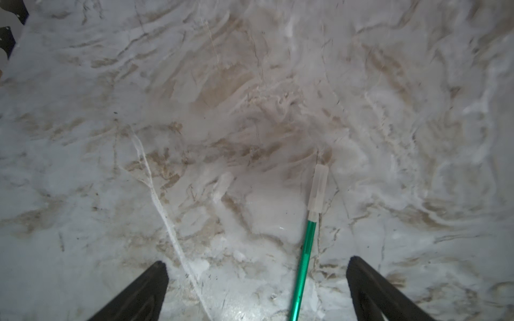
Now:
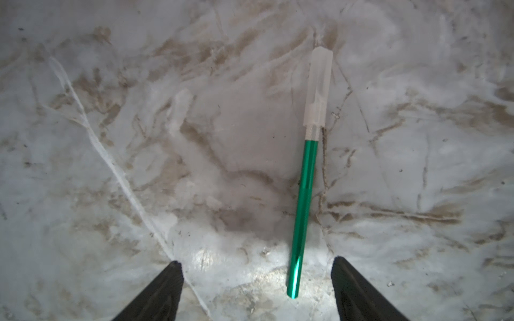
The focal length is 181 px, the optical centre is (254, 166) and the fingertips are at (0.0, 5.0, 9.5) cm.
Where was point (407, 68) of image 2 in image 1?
[372, 182]
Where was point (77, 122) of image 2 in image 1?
[143, 182]
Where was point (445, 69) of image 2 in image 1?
[394, 186]
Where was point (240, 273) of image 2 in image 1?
[252, 312]
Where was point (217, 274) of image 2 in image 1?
[234, 313]
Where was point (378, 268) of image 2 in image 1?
[351, 316]
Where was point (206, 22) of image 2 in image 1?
[249, 132]
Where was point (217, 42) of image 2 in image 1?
[255, 145]
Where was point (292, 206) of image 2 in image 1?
[295, 264]
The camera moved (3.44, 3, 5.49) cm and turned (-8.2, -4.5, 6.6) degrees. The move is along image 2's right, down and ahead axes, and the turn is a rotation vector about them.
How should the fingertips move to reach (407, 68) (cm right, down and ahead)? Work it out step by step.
Same point in image 1: (372, 182)
Lens distortion: small, but non-square pixels can throw off triangulation
Depth ≈ 10.7 cm
Right of the camera ≈ 9.1 cm
Down from the camera ≈ -5.4 cm
Offset = (right, down, depth) - fingertips = (9.1, -5.4, 10.7) - (0.0, 5.0, 9.5) = (9.1, -10.4, 1.2) cm
Between the fingers? no
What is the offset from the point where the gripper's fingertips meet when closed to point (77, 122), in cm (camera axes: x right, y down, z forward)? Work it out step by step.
Same point in image 1: (143, 182)
Lens distortion: small
With the camera's turn undone = (143, 182) rotated by (8.2, 4.5, -6.6) degrees = (163, 167)
Shift in x = 163 - 77 = 86 px
Pixels from centre = 163 - 254 = -91 px
Depth = (focal length × move right - pixels from centre × move ahead) / shift = (181 × 3.44 - (-91) × 5.49) / 86 = (622.64 - (-499.59)) / 86 = 1122.23 / 86 = 13.0 cm
Right of the camera ≈ -12.7 cm
Down from the camera ≈ -3.0 cm
Offset = (right, down, depth) - fingertips = (-12.7, -3.0, 13.0) - (0.0, 5.0, 9.5) = (-12.7, -8.0, 3.5) cm
Between the fingers? no
